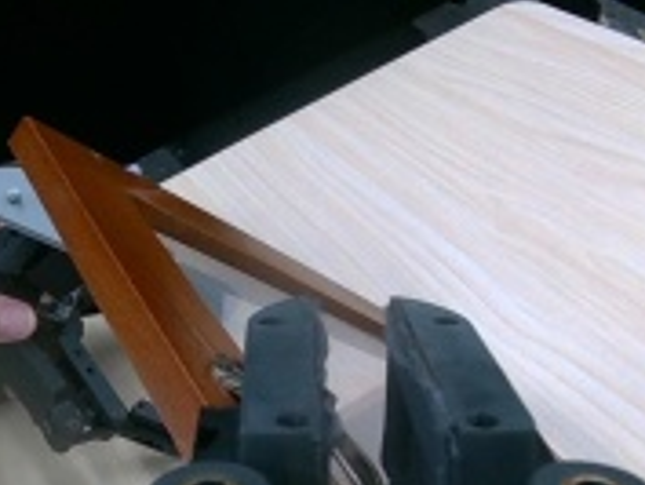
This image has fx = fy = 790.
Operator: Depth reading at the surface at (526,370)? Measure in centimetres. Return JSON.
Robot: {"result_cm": 38.0}
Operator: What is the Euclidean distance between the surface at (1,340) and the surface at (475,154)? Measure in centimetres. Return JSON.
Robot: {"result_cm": 31.4}
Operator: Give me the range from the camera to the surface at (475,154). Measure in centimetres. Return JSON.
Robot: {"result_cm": 51.7}
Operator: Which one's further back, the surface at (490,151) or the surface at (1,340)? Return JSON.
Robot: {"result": "surface at (490,151)"}
